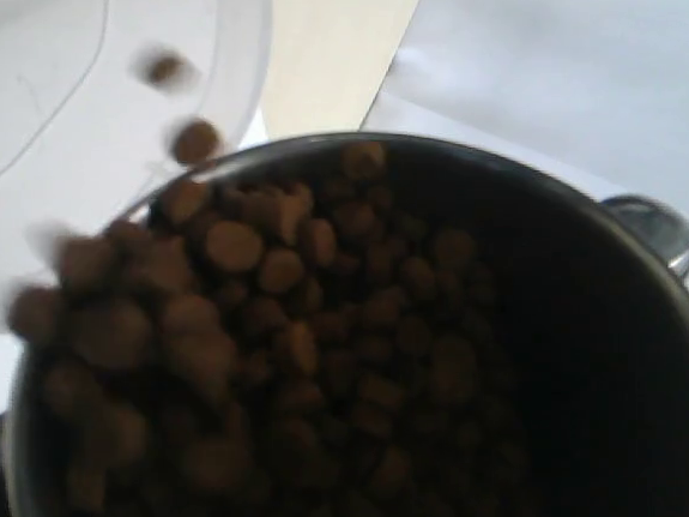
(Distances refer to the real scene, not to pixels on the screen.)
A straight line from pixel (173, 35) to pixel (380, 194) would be 10.1 inches long.
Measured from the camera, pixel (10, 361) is 12.3 inches away.
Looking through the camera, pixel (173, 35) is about 12.4 inches away.
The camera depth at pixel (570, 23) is 19.5 inches.
